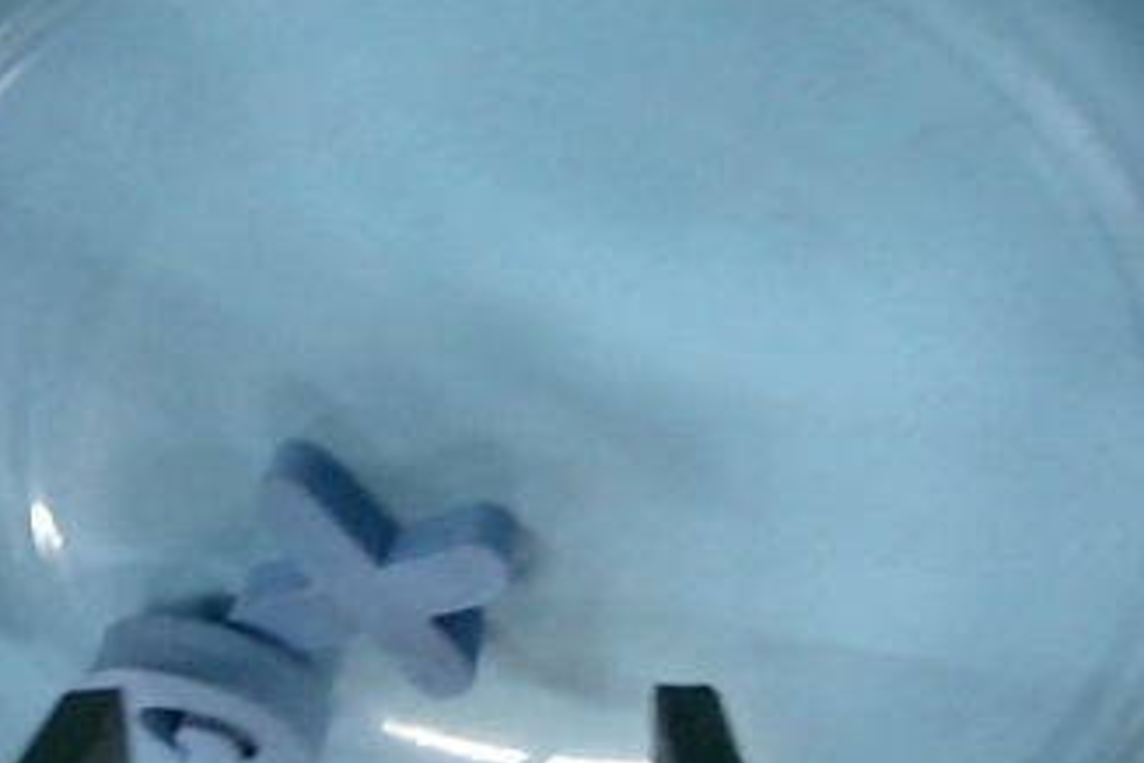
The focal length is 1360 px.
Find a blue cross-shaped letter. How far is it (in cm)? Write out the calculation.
Position in the image: (414, 582)
Opposite edges: (281, 539), (480, 605)
Apparent span = sqrt((480 - 281)**2 + (605 - 539)**2) = 210 px
Real span ~ 2.5 cm
Depth = focal length * real span / apparent span = 1360 * 2.5 / 210 = 16.2 cm
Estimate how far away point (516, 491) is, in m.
0.163
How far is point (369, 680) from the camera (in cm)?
17.8
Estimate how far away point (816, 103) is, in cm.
13.7
